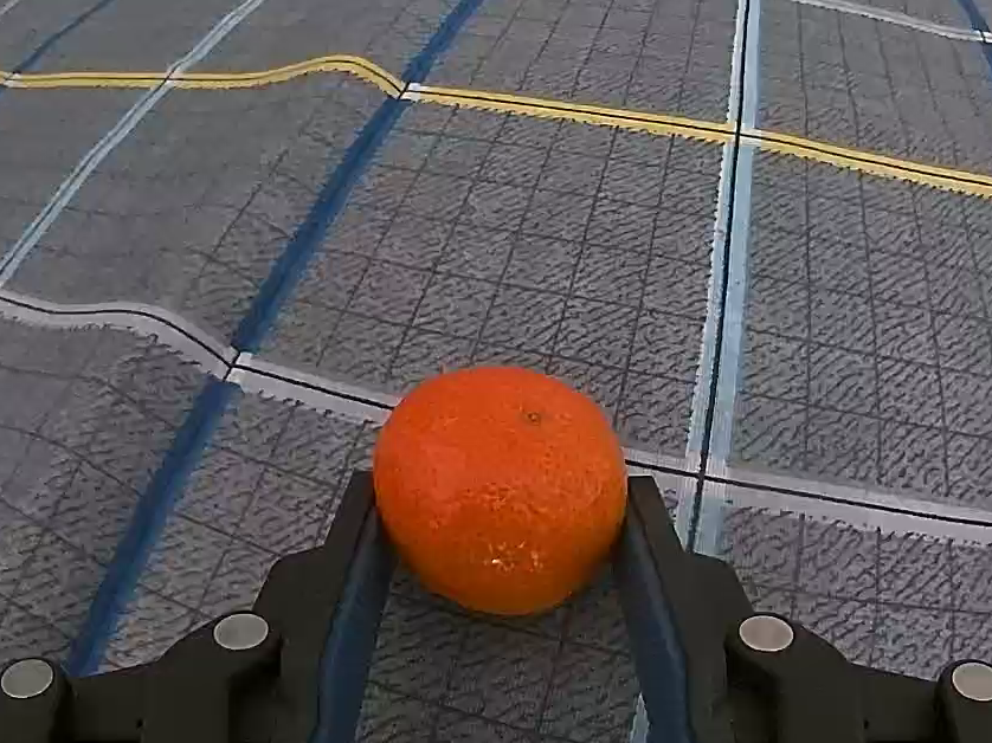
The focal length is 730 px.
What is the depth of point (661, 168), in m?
0.192
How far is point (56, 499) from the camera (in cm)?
13.4
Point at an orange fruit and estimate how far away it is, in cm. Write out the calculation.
Position in the image: (498, 472)
Edge pixels: (374, 490), (625, 490)
Apparent size = 625 − 374 = 251 px
Actual size ≈ 3.7 cm
Distance = focal length × actual size ÷ apparent size = 730 × 3.7 ÷ 251 = 10.8 cm
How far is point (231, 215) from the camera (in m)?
0.190
